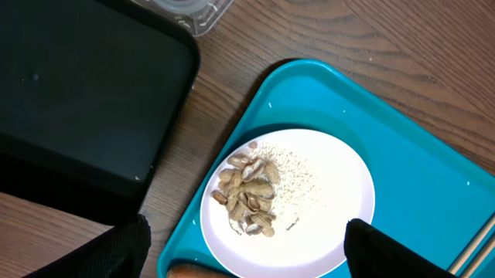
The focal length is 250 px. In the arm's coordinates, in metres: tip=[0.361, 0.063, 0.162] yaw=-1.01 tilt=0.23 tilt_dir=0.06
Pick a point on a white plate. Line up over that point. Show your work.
White plate: pixel (305, 253)
Spot straight below the gripper: (230, 135)
Error right in the image ~ 0.088 m
Error up in the image ~ -0.149 m
Image right, in the arm's axes = (cos(yaw), sin(yaw)) = (cos(-1.01), sin(-1.01)) = (0.532, -0.847)
Image up, in the arm's axes = (-sin(yaw), cos(yaw)) = (0.847, 0.532)
Move = error right * image right + error up * image up = 0.088 * (0.532, -0.847) + (-0.149) * (0.847, 0.532) = (-0.079, -0.154) m
Target = tip + move = (0.361, 0.063) + (-0.079, -0.154) = (0.282, -0.091) m
Length of the move = sqrt((-0.079)**2 + (-0.154)**2) = 0.173 m
Lined up already (within 0.02 m)? 0.173 >= 0.02, so no
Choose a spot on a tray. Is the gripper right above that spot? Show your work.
Tray: pixel (435, 189)
Spot straight below the gripper: (230, 135)
Error right in the image ~ 0.246 m
Error up in the image ~ -0.074 m
Image right, in the arm's axes = (cos(yaw), sin(yaw)) = (cos(-1.01), sin(-1.01)) = (0.532, -0.847)
Image up, in the arm's axes = (-sin(yaw), cos(yaw)) = (0.847, 0.532)
Move = error right * image right + error up * image up = 0.246 * (0.532, -0.847) + (-0.074) * (0.847, 0.532) = (0.068, -0.248) m
Target = tip + move = (0.361, 0.063) + (0.068, -0.248) = (0.429, -0.185) m
Length of the move = sqrt(0.068**2 + (-0.248)**2) = 0.257 m
Lined up (within 0.02 m)? 0.257 >= 0.02, so no
